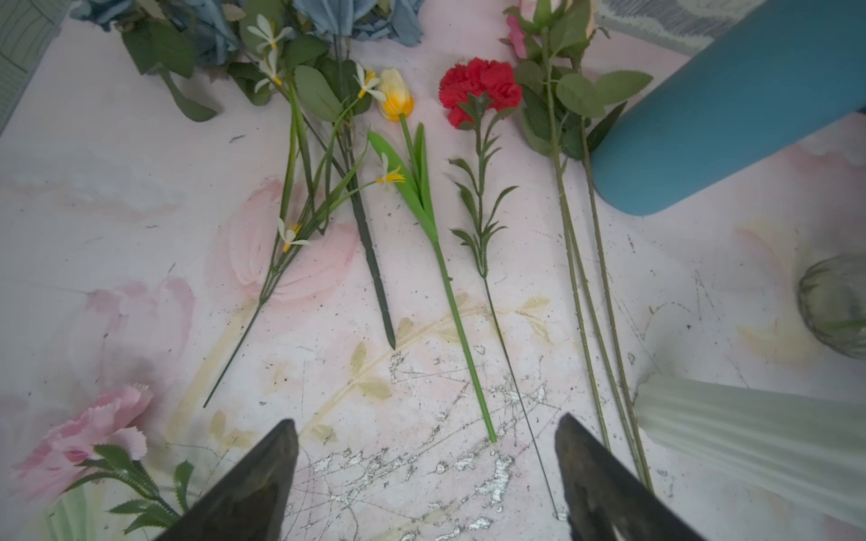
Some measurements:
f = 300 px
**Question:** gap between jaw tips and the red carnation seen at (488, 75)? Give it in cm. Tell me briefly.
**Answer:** Roughly 27.1 centimeters.

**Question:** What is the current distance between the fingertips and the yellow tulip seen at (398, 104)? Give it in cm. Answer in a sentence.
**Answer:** That's about 26.4 centimeters.

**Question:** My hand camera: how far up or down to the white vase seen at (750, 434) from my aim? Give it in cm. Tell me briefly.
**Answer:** Should be 10.2 centimeters down.

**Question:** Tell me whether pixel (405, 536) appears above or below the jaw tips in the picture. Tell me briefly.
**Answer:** Pixel (405, 536) appears below the jaw tips in the picture.

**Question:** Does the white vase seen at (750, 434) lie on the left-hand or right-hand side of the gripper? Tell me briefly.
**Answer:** Should be right.

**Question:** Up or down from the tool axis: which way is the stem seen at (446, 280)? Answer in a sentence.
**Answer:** You'd move down.

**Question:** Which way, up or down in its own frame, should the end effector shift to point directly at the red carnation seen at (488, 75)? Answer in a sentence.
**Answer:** Shift up.

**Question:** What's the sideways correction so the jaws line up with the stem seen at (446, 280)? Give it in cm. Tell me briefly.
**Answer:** For the stem seen at (446, 280): 1.8 centimeters right.

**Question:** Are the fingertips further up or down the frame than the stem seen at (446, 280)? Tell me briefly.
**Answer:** The fingertips are further down in the frame.

